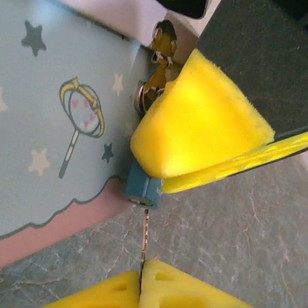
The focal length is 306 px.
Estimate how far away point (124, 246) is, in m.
0.24
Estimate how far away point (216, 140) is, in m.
0.09
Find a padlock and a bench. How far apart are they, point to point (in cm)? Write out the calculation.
Padlock: at (141, 189), depth ≈ 9.5 cm
Bench: at (241, 235), depth ≈ 35.3 cm
Gap in the image plane ≈ 14.1 cm
Depth gap = 35.3 − 9.5 = 25.8 cm
Total distance = √(gap in the image plane² + depth gap²) = √(14.1² + 25.8²) = 29.4 cm
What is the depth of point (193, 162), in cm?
8.9
